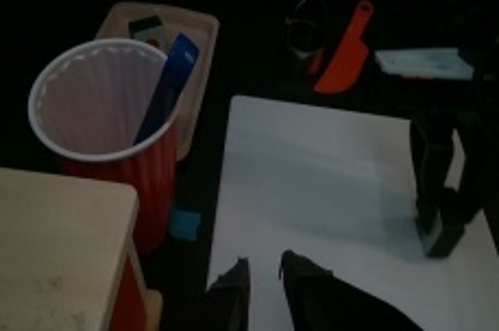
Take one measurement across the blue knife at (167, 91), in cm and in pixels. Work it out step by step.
Actual size ≈ 1.3 cm
Opposite edges: (155, 87), (177, 96)
Apparent size = √((177 − 155)² + (96 − 87)²) = 24 px
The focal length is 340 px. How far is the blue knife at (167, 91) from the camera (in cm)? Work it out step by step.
Depth = focal length × actual size ÷ apparent size = 340 × 1.3 ÷ 24 = 18.4 cm
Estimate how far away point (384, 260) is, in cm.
31.3
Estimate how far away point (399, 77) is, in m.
0.45
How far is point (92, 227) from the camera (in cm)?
18.4
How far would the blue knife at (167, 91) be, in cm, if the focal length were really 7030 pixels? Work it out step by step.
Depth = focal length × actual size ÷ apparent size = 7030 × 1.3 ÷ 24 = 380.8 cm
